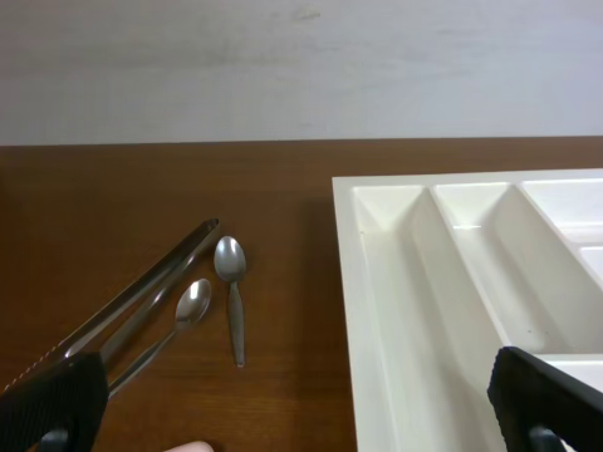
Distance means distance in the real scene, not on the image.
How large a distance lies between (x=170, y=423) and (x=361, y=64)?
48.4 cm

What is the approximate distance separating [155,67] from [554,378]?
61.9 cm

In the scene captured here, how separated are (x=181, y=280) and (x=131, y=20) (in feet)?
1.281

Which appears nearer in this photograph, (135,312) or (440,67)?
(135,312)

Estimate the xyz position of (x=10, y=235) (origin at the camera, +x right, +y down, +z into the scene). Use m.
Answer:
(-0.324, 0.010, 0.450)

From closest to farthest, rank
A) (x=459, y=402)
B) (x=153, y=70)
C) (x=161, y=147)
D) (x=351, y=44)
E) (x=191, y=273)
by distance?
(x=459, y=402)
(x=191, y=273)
(x=351, y=44)
(x=153, y=70)
(x=161, y=147)

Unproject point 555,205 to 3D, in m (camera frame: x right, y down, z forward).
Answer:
(0.251, -0.020, 0.399)

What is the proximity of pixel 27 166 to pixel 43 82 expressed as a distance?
0.421 ft

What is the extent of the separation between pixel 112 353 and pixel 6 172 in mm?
432

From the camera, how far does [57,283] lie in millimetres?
380

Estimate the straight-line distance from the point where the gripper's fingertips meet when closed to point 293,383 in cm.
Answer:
19.8

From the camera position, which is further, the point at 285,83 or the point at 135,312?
the point at 285,83

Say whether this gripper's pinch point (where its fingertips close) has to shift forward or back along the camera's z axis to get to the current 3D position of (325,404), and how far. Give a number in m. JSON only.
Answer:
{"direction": "forward", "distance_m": 0.169}

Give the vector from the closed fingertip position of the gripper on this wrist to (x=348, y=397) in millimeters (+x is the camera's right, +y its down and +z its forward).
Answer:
(32, 79, 173)

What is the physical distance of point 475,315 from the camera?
0.277 meters

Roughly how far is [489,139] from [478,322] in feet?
1.306

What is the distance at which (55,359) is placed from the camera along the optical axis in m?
0.305

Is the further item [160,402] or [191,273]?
[191,273]

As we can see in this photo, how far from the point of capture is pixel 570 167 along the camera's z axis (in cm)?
50.7

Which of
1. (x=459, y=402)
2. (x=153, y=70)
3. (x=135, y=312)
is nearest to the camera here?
(x=459, y=402)

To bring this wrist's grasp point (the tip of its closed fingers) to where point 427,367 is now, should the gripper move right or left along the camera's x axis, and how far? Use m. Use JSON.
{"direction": "right", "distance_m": 0.090}

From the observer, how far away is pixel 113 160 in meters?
0.601

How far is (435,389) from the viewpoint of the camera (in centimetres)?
27.2

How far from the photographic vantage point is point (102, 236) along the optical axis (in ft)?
1.438

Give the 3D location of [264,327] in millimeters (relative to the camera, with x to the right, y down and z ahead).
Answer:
(-29, 80, 322)

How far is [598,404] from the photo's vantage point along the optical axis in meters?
0.065

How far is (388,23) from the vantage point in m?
0.524
